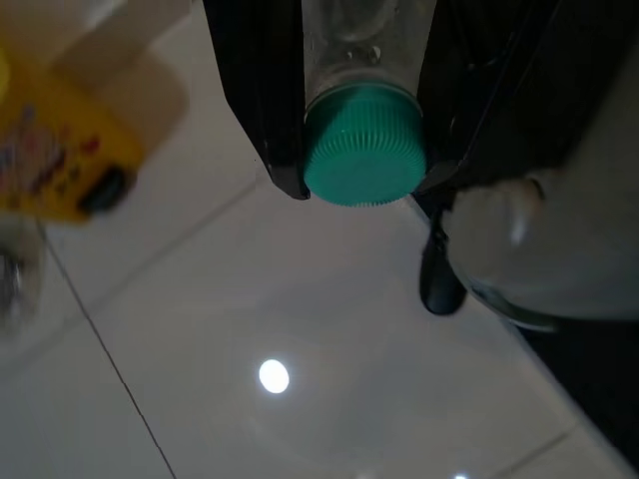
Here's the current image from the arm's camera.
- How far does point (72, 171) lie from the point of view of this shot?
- 20.5 in
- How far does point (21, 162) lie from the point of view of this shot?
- 17.6 in
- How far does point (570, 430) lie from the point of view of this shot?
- 19.2 in
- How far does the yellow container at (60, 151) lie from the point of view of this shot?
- 18.9 in
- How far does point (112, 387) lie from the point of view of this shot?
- 24.0 in
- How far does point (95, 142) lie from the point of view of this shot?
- 20.6 in
